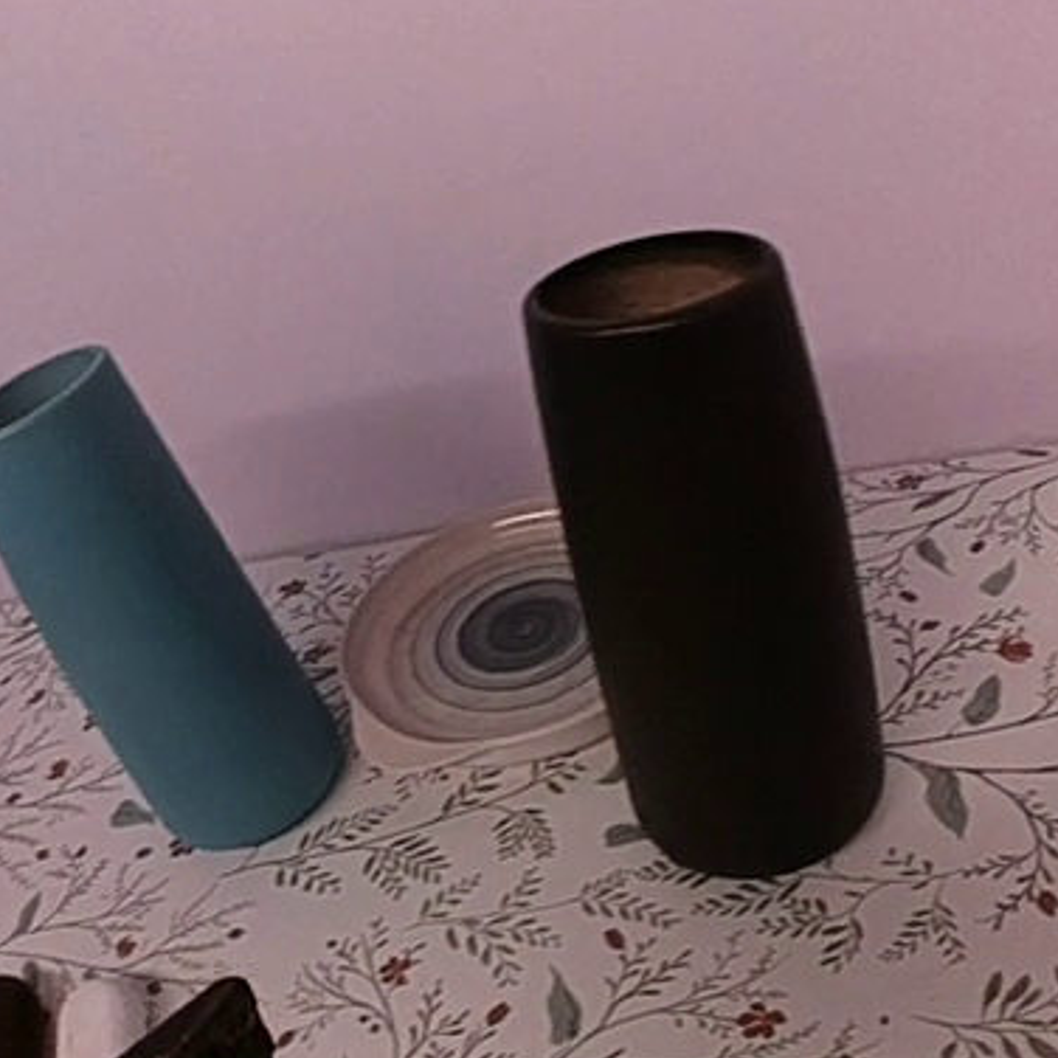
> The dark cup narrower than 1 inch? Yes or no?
No.
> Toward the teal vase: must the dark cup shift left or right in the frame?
Left.
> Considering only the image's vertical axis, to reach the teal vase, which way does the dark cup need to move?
Down.
